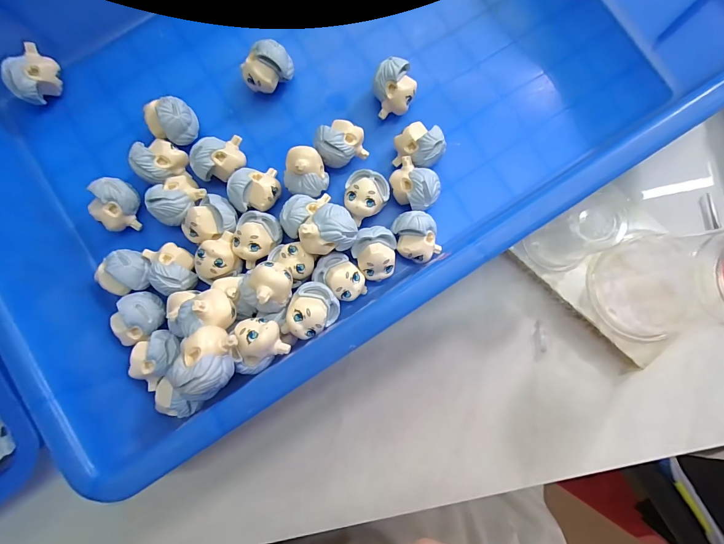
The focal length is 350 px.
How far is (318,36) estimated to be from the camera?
0.21 metres

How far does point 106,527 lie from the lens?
18.9 cm

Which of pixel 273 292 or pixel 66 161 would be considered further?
pixel 66 161

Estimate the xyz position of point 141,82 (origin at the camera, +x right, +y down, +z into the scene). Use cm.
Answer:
(-13.3, -11.4, 21.1)

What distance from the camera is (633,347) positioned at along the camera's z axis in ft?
0.62

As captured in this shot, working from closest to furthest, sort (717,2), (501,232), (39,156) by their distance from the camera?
(501,232)
(717,2)
(39,156)

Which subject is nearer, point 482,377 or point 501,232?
point 501,232

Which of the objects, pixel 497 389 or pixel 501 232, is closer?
pixel 501 232

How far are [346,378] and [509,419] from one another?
0.10 meters

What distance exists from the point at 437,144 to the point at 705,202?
166 millimetres

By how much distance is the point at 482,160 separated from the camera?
20.7 centimetres

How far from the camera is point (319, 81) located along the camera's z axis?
0.21 m

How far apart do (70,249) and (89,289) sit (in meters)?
0.03

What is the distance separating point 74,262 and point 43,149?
0.08 m

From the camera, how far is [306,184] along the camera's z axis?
0.18m

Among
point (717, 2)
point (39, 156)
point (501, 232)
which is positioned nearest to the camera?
point (501, 232)

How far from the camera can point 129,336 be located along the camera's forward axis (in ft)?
0.59

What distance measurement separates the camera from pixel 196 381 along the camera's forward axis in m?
0.14

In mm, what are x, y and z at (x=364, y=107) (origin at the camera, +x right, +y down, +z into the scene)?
(2, -98, 208)

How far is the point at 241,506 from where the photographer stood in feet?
0.63

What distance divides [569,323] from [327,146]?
169 mm

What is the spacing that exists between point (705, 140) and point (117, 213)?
340mm

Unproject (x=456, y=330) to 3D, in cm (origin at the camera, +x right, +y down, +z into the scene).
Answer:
(5.4, 3.4, 20.0)
